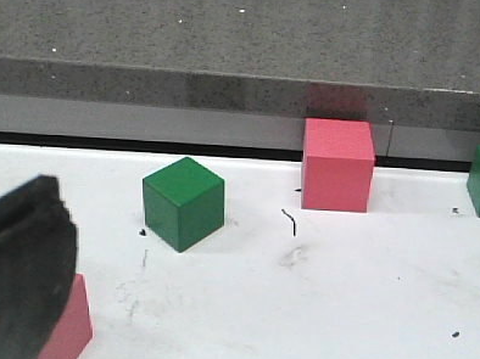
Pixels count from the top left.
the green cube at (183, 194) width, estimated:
7.4 centimetres
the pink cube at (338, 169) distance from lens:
51.1 centimetres
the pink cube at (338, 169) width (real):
5.9 centimetres
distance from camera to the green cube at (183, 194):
46.7 centimetres
